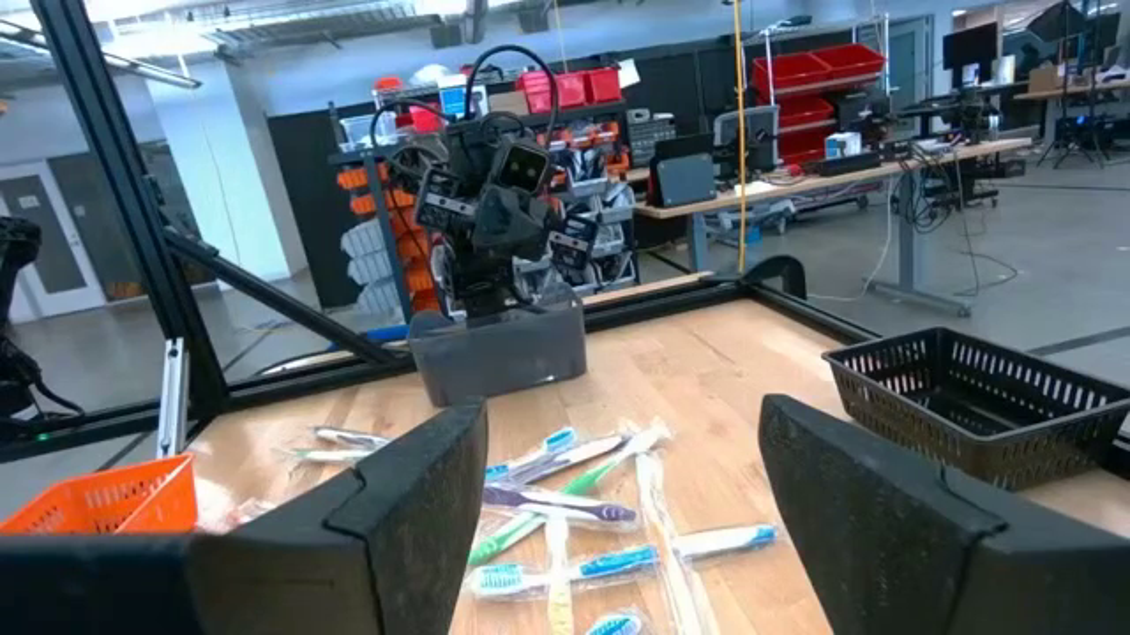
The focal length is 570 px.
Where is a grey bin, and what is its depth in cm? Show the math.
Location: (488, 360)
Edges: (415, 363), (584, 326)
Size in the image = √((584 - 415)² + (363 - 326)²) = 173 px
Physical size ≈ 18.1 cm
Depth = focal length · physical size / size in the image = 570 · 18.1 / 173 = 59.6 cm
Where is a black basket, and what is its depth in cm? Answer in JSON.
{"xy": [1007, 415], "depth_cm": 40.4}
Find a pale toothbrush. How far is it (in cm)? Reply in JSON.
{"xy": [738, 538], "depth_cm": 34.2}
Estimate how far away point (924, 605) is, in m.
0.064
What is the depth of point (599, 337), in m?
0.753
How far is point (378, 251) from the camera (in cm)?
274.1
